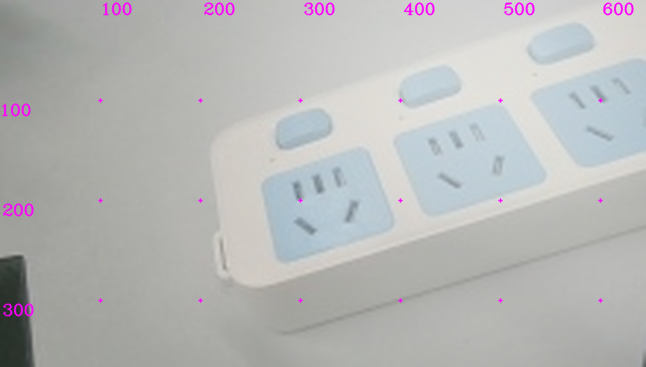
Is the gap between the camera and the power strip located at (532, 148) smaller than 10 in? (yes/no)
yes
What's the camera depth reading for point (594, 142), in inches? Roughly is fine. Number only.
7
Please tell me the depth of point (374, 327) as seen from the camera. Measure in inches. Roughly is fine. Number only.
7
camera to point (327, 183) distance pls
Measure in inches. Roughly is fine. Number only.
8
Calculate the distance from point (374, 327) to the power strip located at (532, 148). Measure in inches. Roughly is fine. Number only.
3
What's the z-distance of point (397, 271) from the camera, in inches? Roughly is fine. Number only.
7
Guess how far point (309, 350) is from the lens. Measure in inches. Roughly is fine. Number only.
7
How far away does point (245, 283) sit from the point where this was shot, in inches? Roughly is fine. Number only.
7
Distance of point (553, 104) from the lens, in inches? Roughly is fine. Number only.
7
